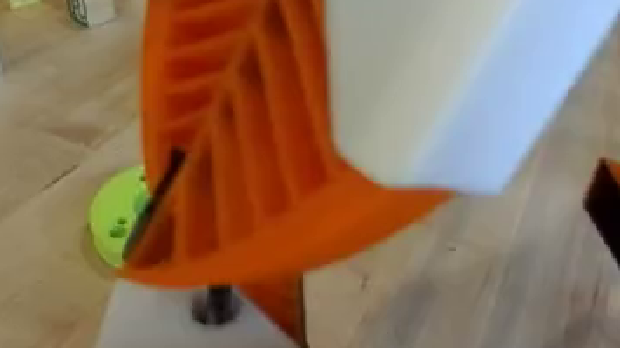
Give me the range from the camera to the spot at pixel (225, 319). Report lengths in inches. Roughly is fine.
Approximately 6 inches.

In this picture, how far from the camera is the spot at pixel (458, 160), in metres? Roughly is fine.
About 0.09 metres from the camera.

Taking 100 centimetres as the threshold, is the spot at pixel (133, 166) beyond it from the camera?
No.

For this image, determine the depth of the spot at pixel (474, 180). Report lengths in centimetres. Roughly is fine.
Roughly 10 centimetres from the viewpoint.

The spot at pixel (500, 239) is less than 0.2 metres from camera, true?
No.

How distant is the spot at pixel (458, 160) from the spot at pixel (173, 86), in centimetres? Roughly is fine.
Close to 8 centimetres.

